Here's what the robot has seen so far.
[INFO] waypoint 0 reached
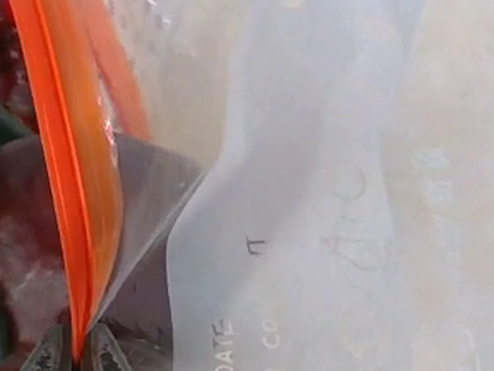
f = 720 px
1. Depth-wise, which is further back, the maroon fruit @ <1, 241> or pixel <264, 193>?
pixel <264, 193>
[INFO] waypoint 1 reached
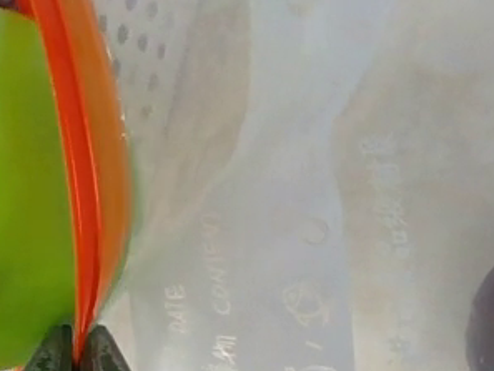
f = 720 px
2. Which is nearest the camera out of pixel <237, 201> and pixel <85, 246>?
pixel <85, 246>
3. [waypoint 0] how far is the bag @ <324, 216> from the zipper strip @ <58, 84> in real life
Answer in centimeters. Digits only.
23.7
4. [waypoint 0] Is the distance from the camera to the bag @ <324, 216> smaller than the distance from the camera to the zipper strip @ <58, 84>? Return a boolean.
False
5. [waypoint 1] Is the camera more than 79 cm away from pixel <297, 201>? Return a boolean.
False
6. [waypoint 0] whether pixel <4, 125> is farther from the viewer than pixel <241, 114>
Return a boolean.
False
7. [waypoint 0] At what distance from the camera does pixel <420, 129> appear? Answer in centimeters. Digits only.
35.1
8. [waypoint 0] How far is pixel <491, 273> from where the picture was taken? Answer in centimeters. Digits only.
32.7
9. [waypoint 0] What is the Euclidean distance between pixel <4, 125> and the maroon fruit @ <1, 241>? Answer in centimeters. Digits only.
5.7
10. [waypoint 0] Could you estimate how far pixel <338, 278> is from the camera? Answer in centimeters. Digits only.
34.2
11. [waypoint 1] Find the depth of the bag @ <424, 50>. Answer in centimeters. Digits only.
30.6
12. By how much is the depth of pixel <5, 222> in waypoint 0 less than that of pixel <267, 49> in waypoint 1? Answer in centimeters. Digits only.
18.2
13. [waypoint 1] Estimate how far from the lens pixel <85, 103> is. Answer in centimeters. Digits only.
12.3
